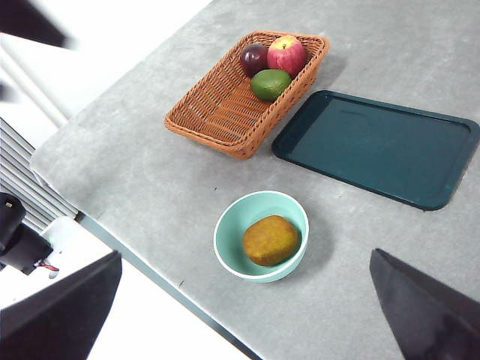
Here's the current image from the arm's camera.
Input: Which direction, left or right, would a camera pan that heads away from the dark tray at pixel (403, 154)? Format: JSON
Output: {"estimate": "left"}
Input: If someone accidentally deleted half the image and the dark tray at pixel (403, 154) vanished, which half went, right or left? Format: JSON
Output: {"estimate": "right"}
